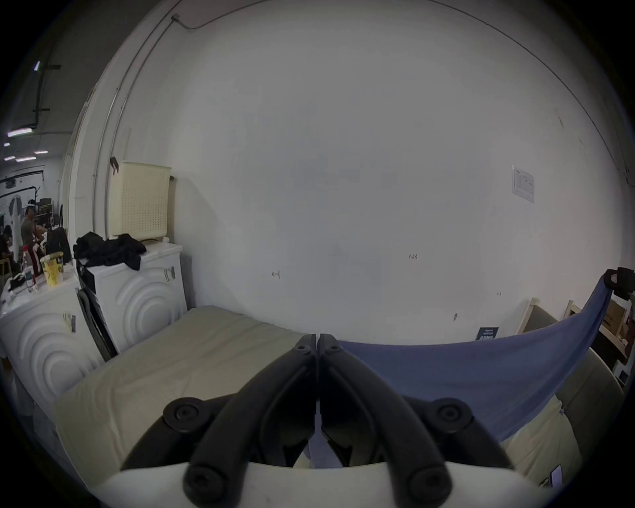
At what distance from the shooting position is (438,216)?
0.732 meters

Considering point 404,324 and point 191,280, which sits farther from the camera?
point 191,280

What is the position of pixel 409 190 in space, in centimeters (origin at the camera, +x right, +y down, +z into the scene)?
(40.7, -28.4, 73.8)

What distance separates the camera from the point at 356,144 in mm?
743

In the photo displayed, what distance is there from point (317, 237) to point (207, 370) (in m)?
0.735

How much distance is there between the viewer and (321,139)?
0.768m

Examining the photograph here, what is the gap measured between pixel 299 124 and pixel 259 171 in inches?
12.01

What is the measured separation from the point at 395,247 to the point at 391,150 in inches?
17.39

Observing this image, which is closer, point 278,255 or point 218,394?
point 218,394

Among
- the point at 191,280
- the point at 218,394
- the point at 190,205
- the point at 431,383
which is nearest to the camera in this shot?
the point at 218,394

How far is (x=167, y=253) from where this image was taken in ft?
2.708

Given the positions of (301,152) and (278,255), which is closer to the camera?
(301,152)

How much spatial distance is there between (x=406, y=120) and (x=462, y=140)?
29.9 cm

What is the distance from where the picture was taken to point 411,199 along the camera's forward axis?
0.744 m

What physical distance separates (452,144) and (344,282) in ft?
2.840

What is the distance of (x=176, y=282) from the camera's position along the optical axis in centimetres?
90.1

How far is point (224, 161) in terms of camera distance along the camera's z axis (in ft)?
2.907

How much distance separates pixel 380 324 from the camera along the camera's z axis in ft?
2.901

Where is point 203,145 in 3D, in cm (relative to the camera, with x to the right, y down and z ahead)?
(-70.6, -67.4, 89.3)

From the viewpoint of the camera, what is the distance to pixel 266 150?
83.0cm

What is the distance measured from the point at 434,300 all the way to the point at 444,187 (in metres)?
0.548

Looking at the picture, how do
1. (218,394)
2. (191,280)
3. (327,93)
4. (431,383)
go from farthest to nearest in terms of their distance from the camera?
(191,280)
(327,93)
(431,383)
(218,394)

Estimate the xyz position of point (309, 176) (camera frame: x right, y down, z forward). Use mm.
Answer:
(-37, -359, 816)
